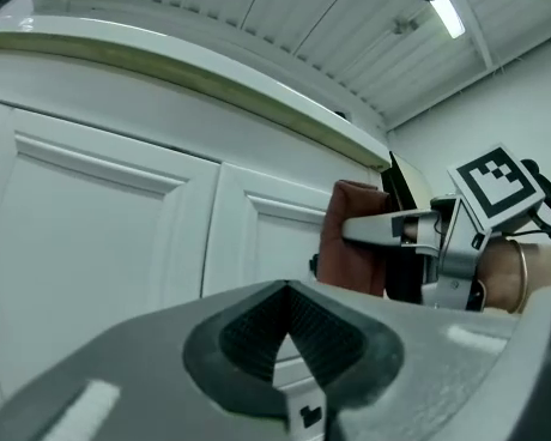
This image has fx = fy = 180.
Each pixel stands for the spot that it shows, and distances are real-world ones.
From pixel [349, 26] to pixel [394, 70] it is 85 centimetres.
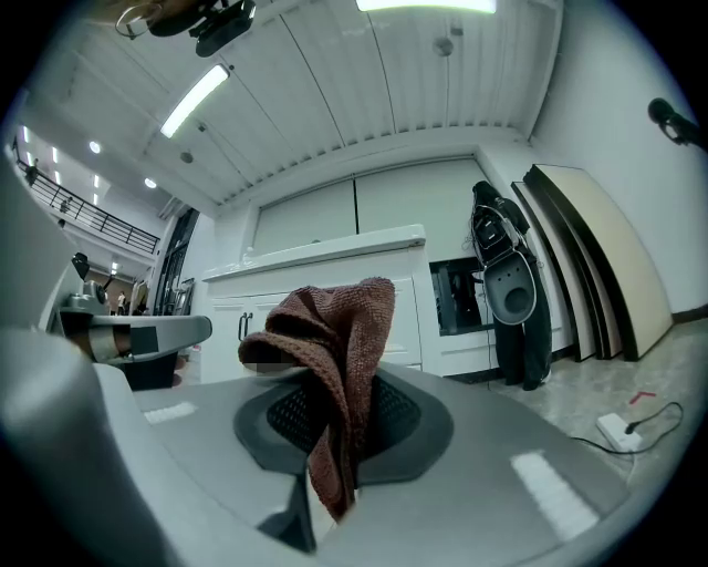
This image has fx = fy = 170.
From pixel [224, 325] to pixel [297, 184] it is 249 centimetres.
